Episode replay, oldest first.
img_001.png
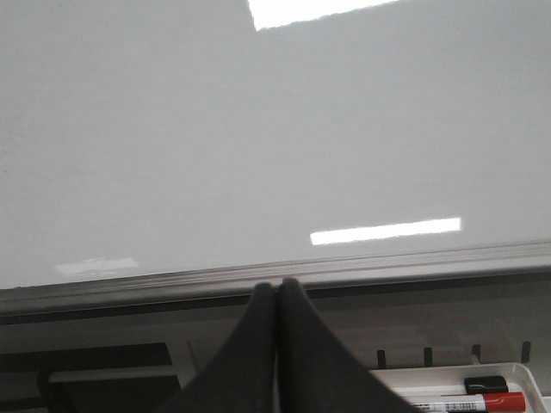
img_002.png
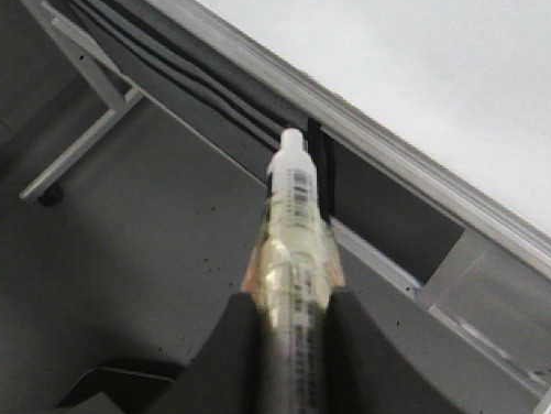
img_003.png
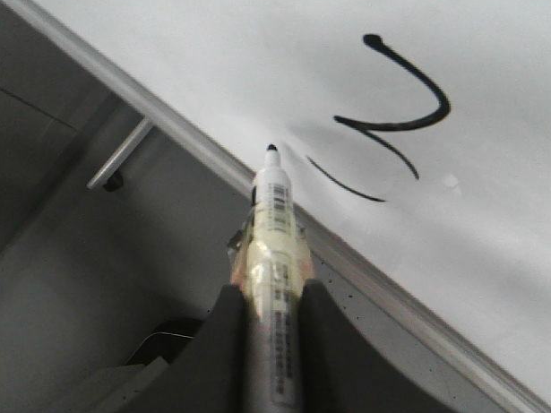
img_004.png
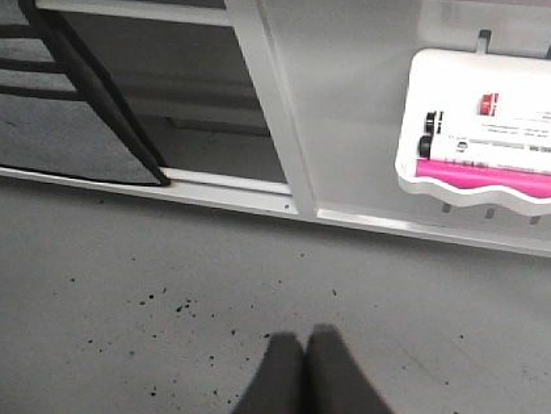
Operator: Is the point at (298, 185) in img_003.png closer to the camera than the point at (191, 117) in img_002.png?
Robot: yes
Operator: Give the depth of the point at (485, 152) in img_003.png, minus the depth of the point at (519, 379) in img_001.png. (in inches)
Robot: -8.7
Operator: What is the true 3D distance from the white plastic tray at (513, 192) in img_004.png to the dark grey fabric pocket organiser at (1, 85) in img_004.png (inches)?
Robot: 15.7
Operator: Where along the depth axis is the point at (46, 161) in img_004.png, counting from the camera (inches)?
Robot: 26.3
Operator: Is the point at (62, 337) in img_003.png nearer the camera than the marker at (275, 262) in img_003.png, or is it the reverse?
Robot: marker at (275, 262) in img_003.png
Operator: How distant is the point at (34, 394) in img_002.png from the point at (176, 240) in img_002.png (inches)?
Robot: 16.0
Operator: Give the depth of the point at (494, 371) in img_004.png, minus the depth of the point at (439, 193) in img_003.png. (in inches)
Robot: 31.5
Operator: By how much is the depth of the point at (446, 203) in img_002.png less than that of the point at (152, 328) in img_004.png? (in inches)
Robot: 31.1
